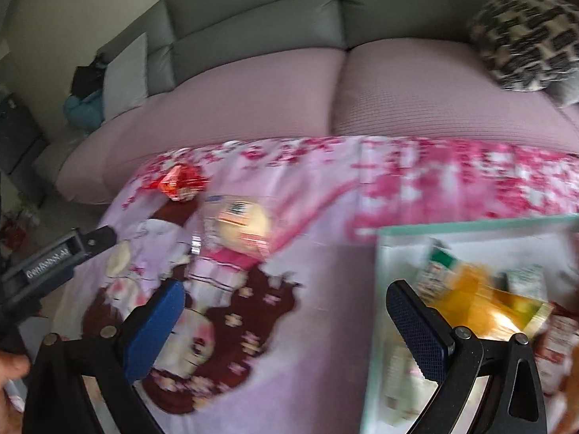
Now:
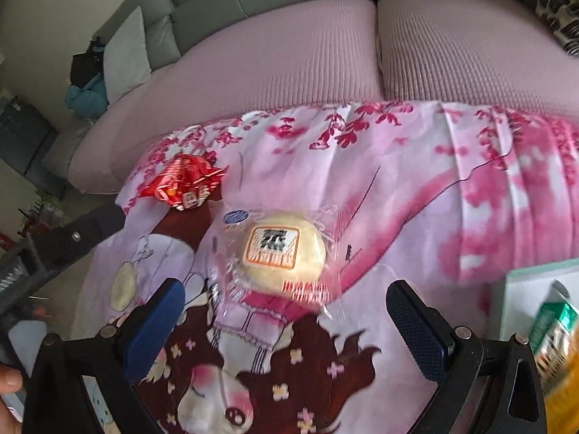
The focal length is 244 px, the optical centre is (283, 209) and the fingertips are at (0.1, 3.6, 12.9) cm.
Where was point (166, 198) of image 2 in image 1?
[166, 191]
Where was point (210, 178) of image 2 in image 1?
[197, 182]
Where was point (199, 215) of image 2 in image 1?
[188, 206]
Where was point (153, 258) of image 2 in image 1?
[148, 236]
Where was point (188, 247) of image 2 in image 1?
[177, 226]
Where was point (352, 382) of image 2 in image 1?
[283, 308]
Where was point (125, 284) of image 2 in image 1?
[121, 256]
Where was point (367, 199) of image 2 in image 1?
[300, 195]
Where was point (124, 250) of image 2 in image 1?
[124, 232]
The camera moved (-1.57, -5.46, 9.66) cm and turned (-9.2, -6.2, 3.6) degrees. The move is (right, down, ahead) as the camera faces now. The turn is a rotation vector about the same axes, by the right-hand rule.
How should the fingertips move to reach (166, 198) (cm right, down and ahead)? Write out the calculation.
Match in image 1: (166, 191)
Lens distortion: small
Without the rotation = (166, 191) rotated by (9.2, 6.2, -3.6) degrees = (193, 159)
Shift in y = 159 - 198 = -39 px
Pixels from centre = 159 - 209 = -50 px
Depth = (focal length × move down - pixels from centre × move ahead) / shift = (244 × (-5.46) - (-50) × 9.66) / (-39) = (-1332.24 - (-483)) / (-39) = -849.24 / (-39) = 21.8 cm
Right of the camera ≈ -11.4 cm
Down from the camera ≈ -1.0 cm
From the fingertips = (right, down, depth) - fingertips = (-11.4, -1.0, 21.8) - (0.1, 3.6, 12.9) = (-11.5, -4.6, 8.9) cm
Between the fingers? no
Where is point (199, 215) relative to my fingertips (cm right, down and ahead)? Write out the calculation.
Match in image 1: (188, 206)
Lens distortion: small
Without the rotation = (188, 206) rotated by (9.2, 6.2, -3.6) degrees = (215, 172)
Shift in y = 172 - 215 = -43 px
Pixels from centre = 172 - 209 = -37 px
Depth = (focal length × move down - pixels from centre × move ahead) / shift = (244 × (-5.46) - (-37) × 9.66) / (-43) = (-1332.24 - (-357.42)) / (-43) = -974.82 / (-43) = 22.7 cm
Right of the camera ≈ -8.1 cm
Down from the camera ≈ 0.6 cm
From the fingertips = (right, down, depth) - fingertips = (-8.1, 0.6, 22.7) - (0.1, 3.6, 12.9) = (-8.2, -3.0, 9.8) cm
Between the fingers? no
